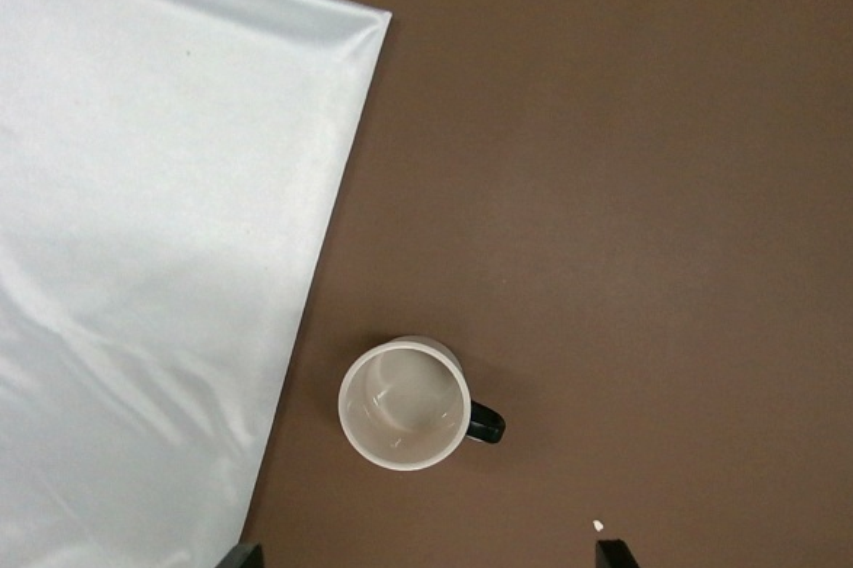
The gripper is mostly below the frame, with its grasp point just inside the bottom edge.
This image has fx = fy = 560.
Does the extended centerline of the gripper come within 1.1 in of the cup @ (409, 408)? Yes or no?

No.

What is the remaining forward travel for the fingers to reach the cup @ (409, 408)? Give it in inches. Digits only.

12.9

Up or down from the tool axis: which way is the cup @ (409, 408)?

down

